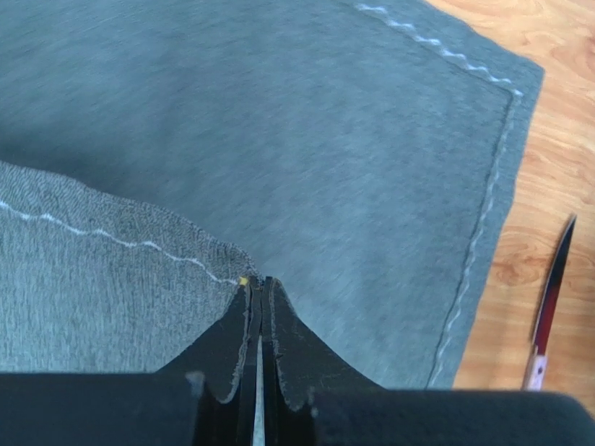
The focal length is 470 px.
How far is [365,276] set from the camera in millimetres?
320

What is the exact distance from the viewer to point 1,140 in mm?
219

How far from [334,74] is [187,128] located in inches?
3.87

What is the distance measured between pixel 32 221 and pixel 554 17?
0.385m

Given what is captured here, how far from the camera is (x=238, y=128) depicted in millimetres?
271

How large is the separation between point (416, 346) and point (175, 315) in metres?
0.199

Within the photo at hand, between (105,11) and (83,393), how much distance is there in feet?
0.813

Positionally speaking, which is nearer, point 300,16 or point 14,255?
point 14,255

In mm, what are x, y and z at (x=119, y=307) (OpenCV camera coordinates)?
(-82, 39, 210)

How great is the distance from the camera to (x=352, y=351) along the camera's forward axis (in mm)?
322

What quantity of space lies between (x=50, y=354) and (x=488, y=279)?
1.014 ft

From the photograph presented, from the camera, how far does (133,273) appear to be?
0.211 m

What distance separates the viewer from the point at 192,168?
0.858ft

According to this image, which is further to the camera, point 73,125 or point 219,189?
point 219,189

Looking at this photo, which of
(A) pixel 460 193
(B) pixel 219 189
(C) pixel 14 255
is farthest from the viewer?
(A) pixel 460 193

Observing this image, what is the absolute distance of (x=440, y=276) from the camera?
34.7cm

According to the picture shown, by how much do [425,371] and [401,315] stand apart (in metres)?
0.052

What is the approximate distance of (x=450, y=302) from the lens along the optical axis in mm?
354

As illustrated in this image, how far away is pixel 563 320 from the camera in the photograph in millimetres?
416

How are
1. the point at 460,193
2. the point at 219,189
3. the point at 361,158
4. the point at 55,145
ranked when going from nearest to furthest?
the point at 55,145 < the point at 219,189 < the point at 361,158 < the point at 460,193

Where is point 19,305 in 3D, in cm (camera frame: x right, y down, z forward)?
(-12.6, 3.7, 20.1)

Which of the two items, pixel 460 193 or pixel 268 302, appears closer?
pixel 268 302

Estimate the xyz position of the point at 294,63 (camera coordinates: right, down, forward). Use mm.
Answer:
(-3, -95, 280)
